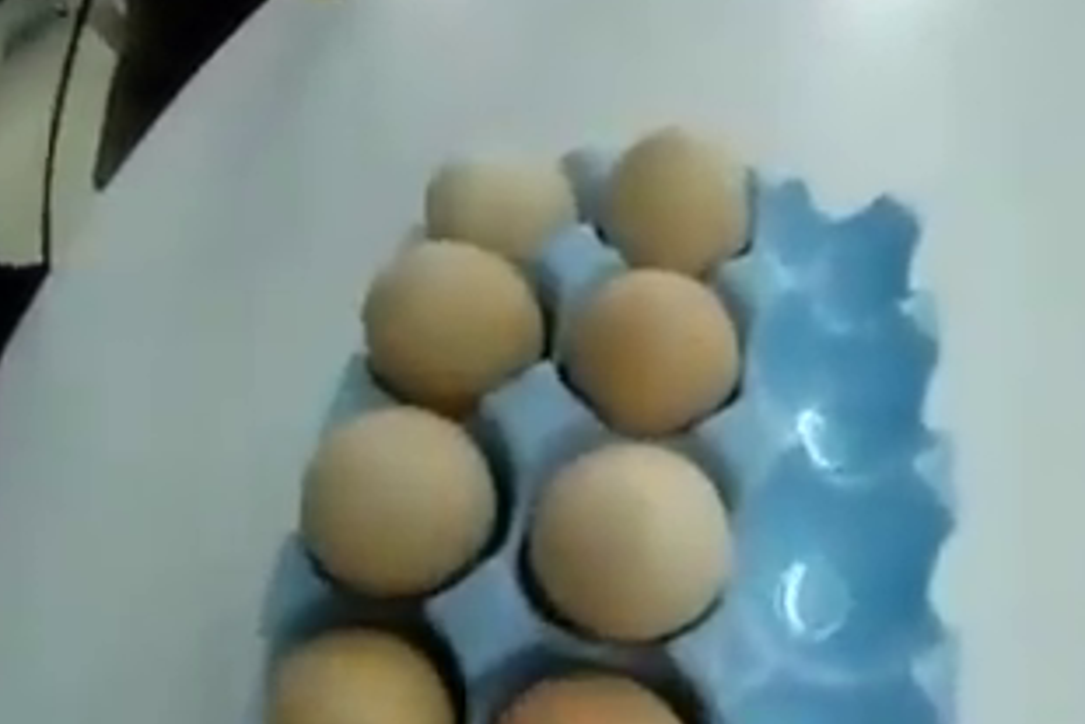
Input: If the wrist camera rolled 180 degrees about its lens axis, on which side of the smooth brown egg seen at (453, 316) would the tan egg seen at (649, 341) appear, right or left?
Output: Left.
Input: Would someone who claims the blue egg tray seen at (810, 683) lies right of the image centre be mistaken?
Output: No.
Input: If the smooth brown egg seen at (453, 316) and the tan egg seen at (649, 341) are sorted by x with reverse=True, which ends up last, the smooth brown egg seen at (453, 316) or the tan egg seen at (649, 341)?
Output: The smooth brown egg.
